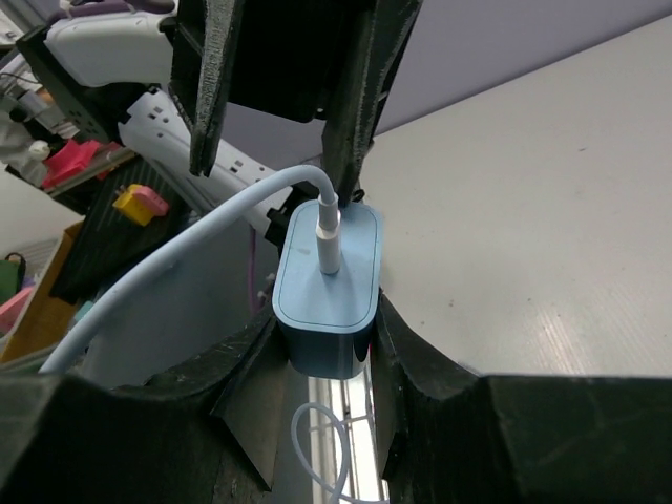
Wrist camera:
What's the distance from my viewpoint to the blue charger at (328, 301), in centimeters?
11
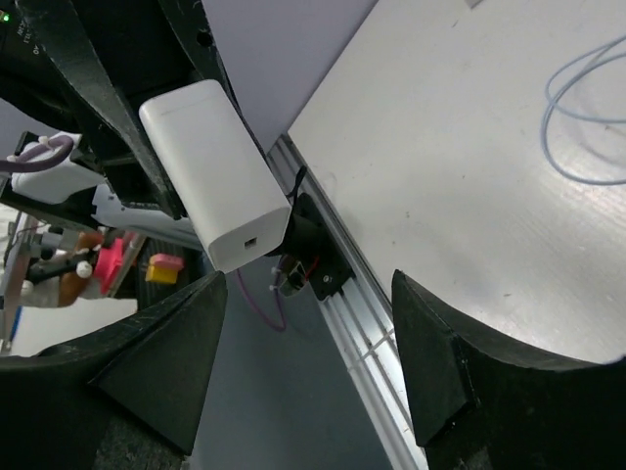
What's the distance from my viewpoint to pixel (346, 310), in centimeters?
53
